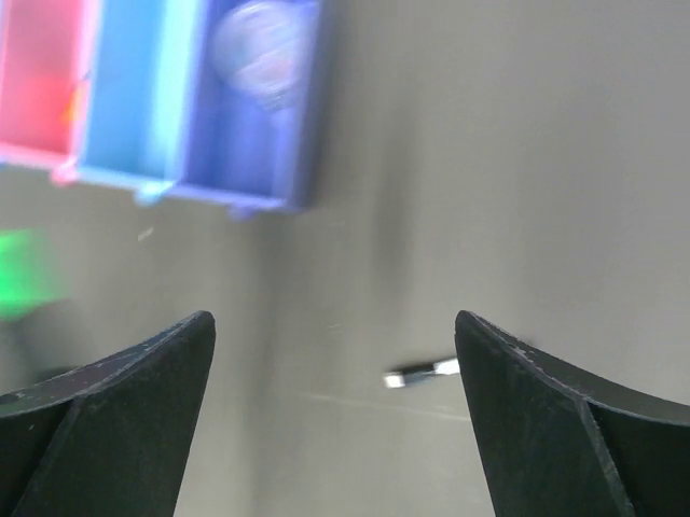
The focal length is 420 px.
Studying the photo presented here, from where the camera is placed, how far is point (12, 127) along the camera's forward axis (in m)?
0.316

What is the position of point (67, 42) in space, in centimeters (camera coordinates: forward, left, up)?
(35.0, 23.3, 18.4)

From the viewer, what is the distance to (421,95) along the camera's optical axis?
12.90 inches

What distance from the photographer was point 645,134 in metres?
0.308

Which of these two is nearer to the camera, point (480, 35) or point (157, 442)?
point (157, 442)

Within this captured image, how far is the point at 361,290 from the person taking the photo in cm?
34.2

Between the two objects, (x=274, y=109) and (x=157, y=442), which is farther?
(x=274, y=109)

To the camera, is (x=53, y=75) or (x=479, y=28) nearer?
(x=479, y=28)

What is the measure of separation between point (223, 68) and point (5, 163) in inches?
9.46

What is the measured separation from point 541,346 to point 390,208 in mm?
159

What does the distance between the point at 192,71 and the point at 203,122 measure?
0.037 m

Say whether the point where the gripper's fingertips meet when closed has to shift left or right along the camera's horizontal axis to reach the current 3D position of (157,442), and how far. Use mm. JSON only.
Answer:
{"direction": "left", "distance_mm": 42}

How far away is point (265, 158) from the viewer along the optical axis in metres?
0.343

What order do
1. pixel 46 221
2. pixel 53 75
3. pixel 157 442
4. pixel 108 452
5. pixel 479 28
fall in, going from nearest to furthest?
pixel 108 452
pixel 157 442
pixel 479 28
pixel 53 75
pixel 46 221

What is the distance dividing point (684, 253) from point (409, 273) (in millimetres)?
202

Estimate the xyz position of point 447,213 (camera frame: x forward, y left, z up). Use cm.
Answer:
(33.0, -8.0, 3.8)

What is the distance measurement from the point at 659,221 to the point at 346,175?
0.777ft

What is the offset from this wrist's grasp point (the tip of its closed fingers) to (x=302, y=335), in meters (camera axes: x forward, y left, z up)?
(0.202, 0.032, -0.041)

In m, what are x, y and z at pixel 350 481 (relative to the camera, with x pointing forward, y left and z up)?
(0.353, -0.005, -0.185)

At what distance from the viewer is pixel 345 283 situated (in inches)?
13.54

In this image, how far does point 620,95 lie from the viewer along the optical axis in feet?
1.012

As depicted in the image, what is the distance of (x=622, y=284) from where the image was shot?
1.033 ft

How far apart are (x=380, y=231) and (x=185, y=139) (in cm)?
15.7

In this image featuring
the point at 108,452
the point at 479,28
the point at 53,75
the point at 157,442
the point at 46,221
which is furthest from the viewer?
the point at 46,221

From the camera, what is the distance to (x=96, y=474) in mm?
77

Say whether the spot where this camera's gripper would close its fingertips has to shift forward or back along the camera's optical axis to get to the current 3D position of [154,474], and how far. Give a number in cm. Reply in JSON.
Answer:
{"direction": "back", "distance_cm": 4.9}

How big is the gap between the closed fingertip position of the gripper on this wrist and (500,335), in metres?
0.057
